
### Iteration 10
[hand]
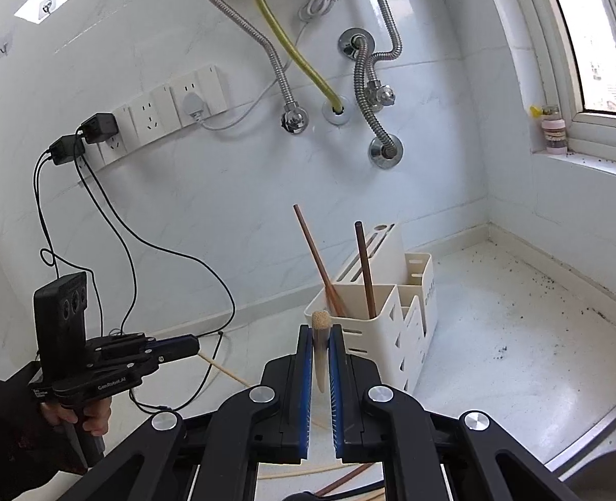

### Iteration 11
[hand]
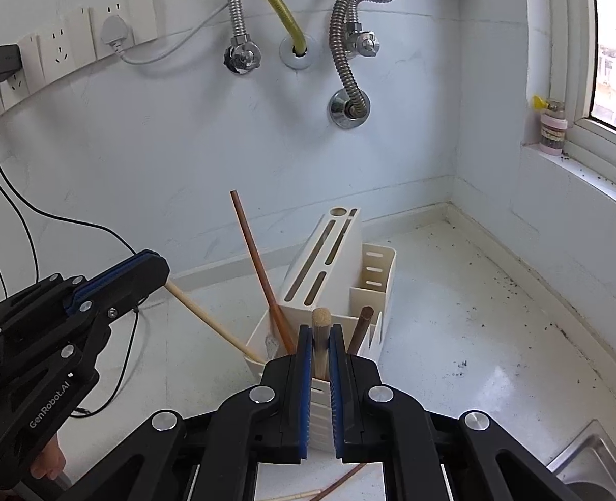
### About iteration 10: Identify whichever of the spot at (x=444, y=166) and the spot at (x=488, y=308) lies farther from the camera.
the spot at (x=444, y=166)

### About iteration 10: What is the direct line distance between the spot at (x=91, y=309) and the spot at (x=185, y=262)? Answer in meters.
0.288 m

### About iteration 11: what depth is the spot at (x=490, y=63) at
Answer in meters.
0.360 m

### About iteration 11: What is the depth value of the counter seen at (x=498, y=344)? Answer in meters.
0.353 m

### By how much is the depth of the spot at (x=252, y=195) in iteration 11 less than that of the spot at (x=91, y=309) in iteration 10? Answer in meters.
0.125 m

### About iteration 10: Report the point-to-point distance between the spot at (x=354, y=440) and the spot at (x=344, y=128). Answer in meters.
0.527 m

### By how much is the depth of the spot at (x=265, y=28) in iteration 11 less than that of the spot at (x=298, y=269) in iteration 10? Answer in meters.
0.278 m

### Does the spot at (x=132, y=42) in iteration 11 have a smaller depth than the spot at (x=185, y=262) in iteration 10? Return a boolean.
true

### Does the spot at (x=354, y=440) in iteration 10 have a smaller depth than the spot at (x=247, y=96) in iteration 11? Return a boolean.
true

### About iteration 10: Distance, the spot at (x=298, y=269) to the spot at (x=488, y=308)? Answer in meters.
0.356 m

